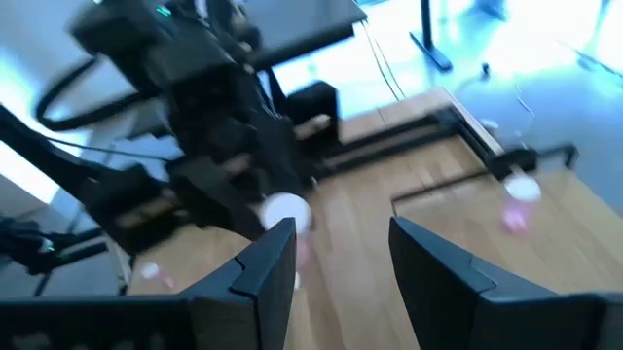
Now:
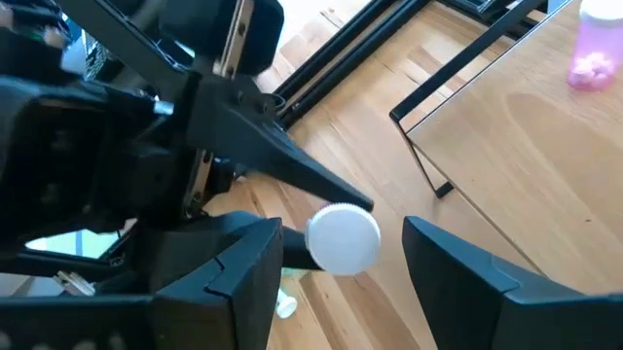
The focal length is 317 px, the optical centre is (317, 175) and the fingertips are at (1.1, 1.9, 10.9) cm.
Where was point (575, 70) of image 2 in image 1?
[506, 219]
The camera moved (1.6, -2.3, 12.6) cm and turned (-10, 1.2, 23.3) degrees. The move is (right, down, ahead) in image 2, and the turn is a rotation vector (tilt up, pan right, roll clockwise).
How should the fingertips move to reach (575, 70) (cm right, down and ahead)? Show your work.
In image 1: (506, 219)
Lens distortion: small
Corrected for the turn = (506, 219) rotated by (10, -1.2, -23.3) degrees = (490, 88)
Parallax in x = 490 − 575 = -85 px
Pixels from centre = 490 − 317 = 173 px
Depth = (focal length × move right − pixels from centre × move ahead) ÷ parallax = (317 × 1.6 − 173 × 12.6) ÷ (-85) = (507.2 − 2179.8) ÷ (-85) = -1672.6 ÷ (-85) = 19.7 cm
Right of the camera ≈ 16.3 cm
Down from the camera ≈ -6.6 cm
Offset = (right, down, depth) − fingertips = (16.3, -6.6, 19.7) − (1.1, 1.9, 10.9) = (15.2, -8.5, 8.8) cm
Between the fingers? no
